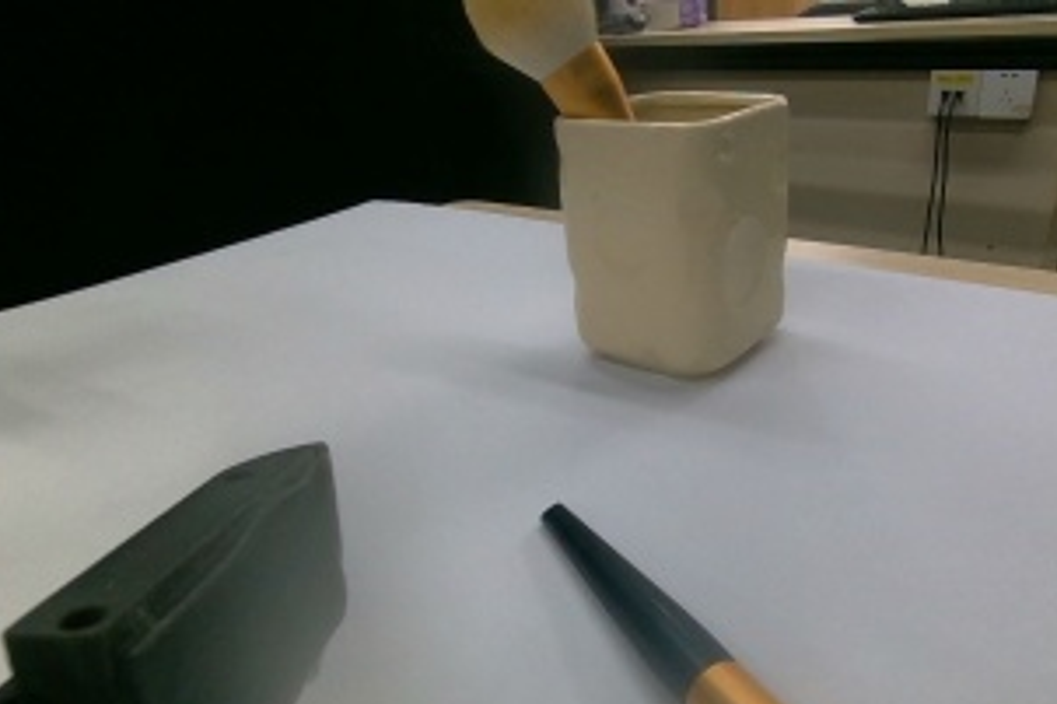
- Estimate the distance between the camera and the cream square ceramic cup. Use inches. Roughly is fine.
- Around 11 inches
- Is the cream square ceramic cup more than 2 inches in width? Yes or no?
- Yes
